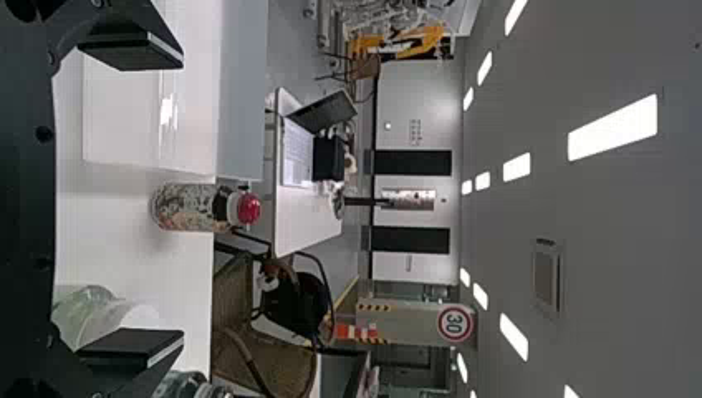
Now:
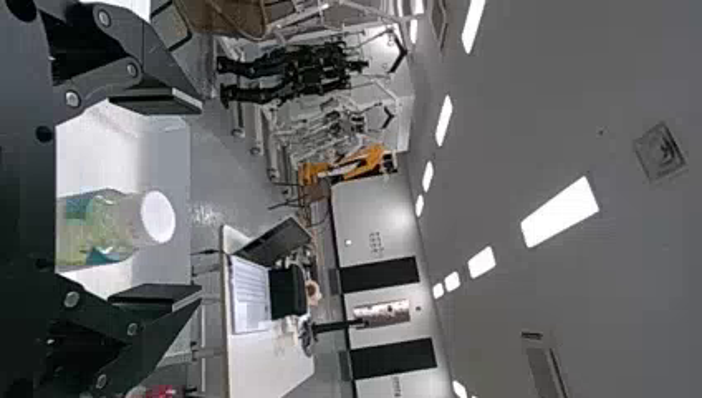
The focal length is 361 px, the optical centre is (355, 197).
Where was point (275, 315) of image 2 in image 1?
[315, 177]
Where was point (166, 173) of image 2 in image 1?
[247, 32]
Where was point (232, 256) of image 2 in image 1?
[285, 118]
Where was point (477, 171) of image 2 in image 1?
[539, 71]
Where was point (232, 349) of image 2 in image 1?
[279, 197]
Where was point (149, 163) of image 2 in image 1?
[233, 20]
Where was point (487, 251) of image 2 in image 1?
[525, 157]
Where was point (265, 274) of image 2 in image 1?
[310, 140]
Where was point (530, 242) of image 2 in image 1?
[572, 156]
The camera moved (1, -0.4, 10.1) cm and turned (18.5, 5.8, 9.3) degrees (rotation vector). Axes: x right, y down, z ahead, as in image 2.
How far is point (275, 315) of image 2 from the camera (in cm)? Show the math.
Match in image 1: (315, 177)
Lens distortion: small
With the camera's turn undone = (315, 177) rotated by (-18.5, -5.8, -9.3) degrees = (282, 307)
Parallax in y = 307 - 315 = -8 px, too small to triangulate
Depth ≈ 140.9 cm
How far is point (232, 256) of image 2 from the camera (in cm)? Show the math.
Match in image 1: (285, 118)
Lens distortion: small
With the camera's turn undone = (285, 118) rotated by (-18.5, -5.8, -9.3) degrees = (245, 251)
Parallax in x = 245 - 232 = 13 px
Pixels from centre = 245 - 355 = -110 px
Depth = (focal length * move right - pixels from centre * move ahead) / parallax = (361 * 1 - (-110) * 10.1) / 13 = (361 - (-1111)) / 13 = 1472 / 13 = 113.2 cm
